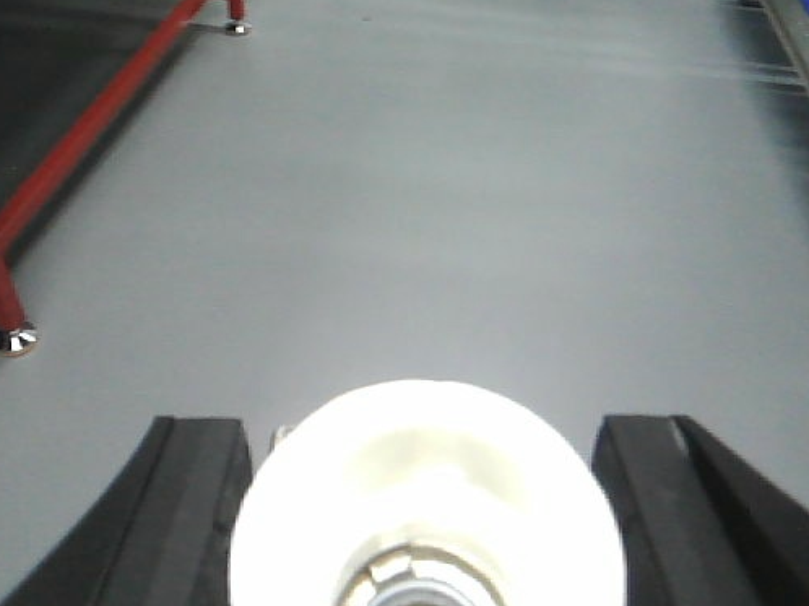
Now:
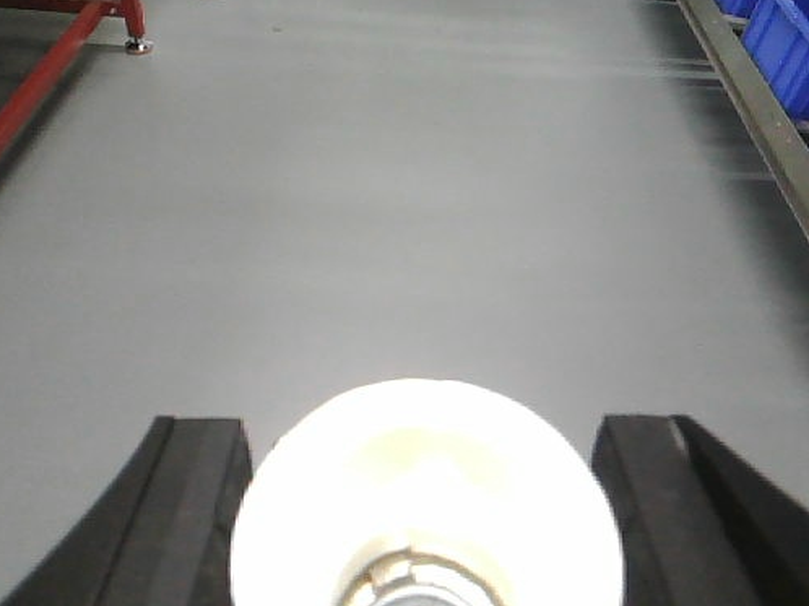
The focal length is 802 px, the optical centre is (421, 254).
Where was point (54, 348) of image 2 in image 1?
[155, 294]
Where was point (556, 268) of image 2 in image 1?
[626, 254]
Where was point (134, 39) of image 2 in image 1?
[233, 21]
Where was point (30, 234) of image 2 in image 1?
[135, 192]
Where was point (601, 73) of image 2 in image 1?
[681, 73]
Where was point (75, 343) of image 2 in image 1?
[174, 291]
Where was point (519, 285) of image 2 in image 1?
[588, 267]
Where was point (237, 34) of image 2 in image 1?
[330, 21]
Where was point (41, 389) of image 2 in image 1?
[142, 328]
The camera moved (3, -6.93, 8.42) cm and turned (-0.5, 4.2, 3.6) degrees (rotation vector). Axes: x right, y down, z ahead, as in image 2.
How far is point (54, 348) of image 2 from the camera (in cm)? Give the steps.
Same point in image 1: (155, 294)
Lens distortion: small
Corrected for the turn = (155, 294) rotated by (0.5, -4.2, -3.6) degrees = (91, 307)
Parallax in y = 307 - 348 = -41 px
Pixels from centre = 307 - 254 = 53 px
Depth = (focal length * move down - pixels from centre * move ahead) / parallax = (802 * (-6.93) - 53 * 8.42) / (-41) = (-5557.86 - 446.26) / (-41) = -6004.12 / (-41) = 146.4 cm
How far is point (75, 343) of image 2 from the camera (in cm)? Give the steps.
Same point in image 1: (174, 291)
Lens distortion: small
Corrected for the turn = (174, 291) rotated by (0.5, -4.2, -3.6) degrees = (111, 303)
Parallax in y = 303 - 343 = -40 px
Pixels from centre = 303 - 254 = 49 px
Depth = (focal length * move down - pixels from centre * move ahead) / parallax = (802 * (-6.93) - 49 * 8.42) / (-40) = (-5557.86 - 412.58) / (-40) = -5970.44 / (-40) = 149.3 cm
